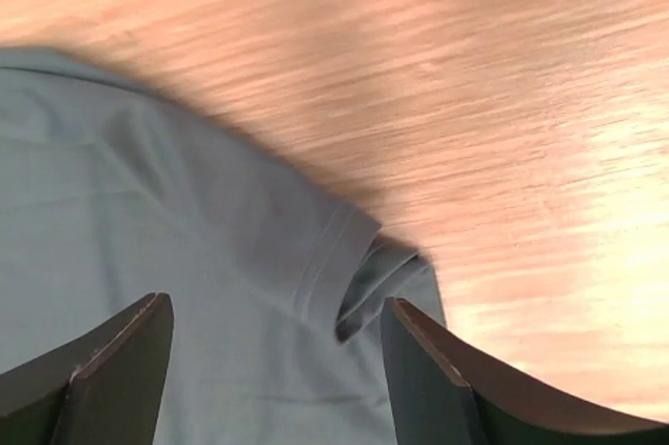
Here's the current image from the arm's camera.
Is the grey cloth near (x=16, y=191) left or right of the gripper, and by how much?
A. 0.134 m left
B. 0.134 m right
A
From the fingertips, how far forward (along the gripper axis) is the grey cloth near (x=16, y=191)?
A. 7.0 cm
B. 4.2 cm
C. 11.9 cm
C
